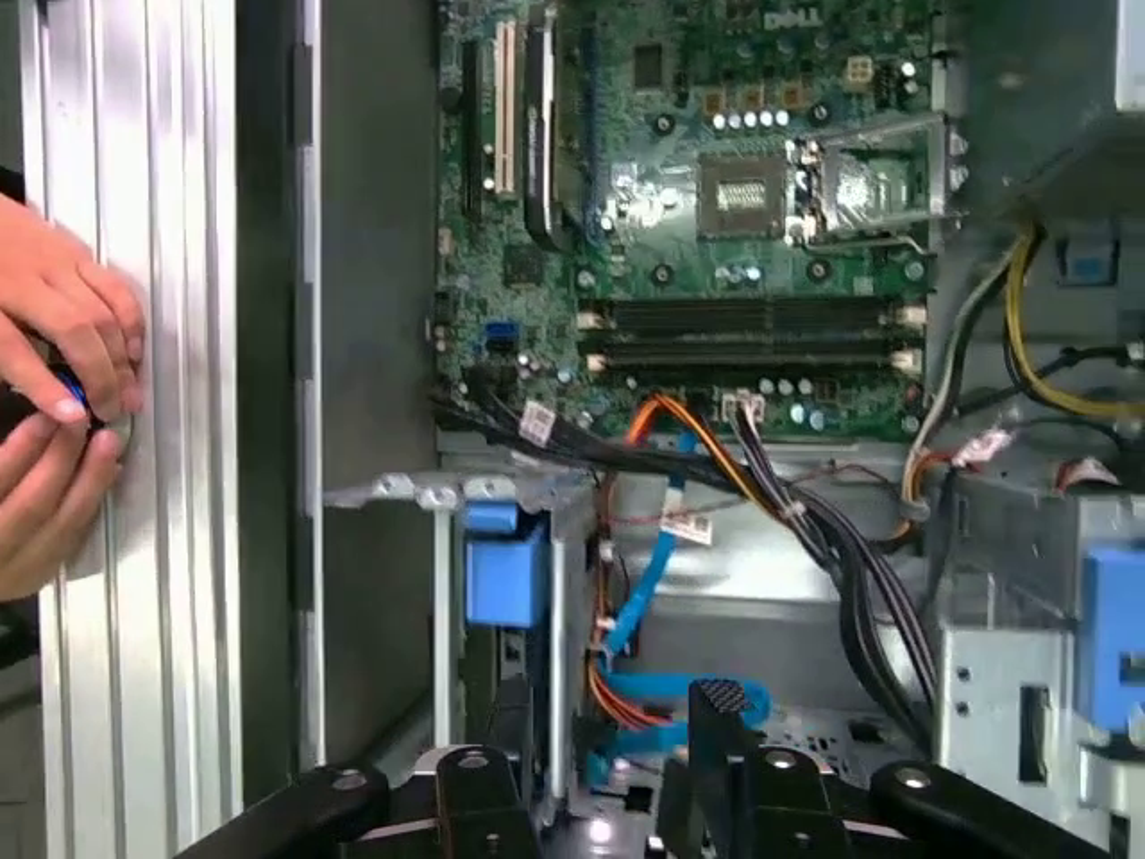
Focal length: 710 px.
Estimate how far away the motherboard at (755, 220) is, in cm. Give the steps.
Physical size ≈ 24.2 cm
Endpoints: (441, 220), (932, 220)
Size in pixels = 932 − 441 = 491 px
Distance = focal length × physical size / size in pixels = 710 × 24.2 / 491 = 35.0 cm
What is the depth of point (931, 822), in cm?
10.4
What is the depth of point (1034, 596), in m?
0.22
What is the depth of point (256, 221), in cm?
22.8
